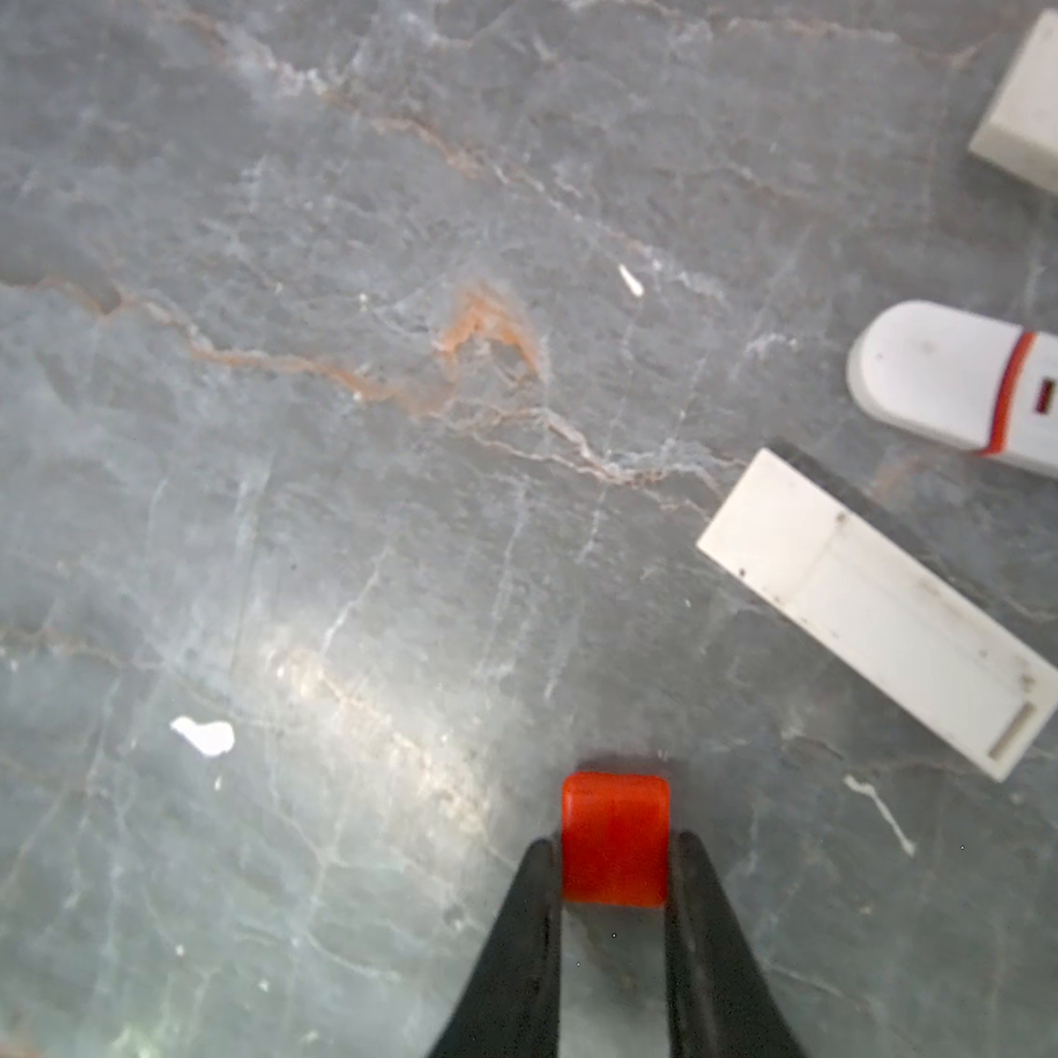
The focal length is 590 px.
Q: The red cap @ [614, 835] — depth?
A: 92 mm
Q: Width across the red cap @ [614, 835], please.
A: 17 mm
